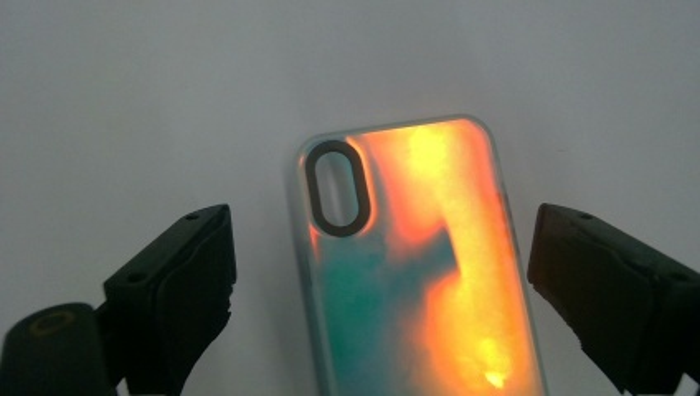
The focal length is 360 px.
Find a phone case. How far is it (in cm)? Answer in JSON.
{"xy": [416, 304], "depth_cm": 12.6}
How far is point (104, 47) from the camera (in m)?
0.128
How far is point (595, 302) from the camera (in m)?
0.070
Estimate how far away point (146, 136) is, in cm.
12.6
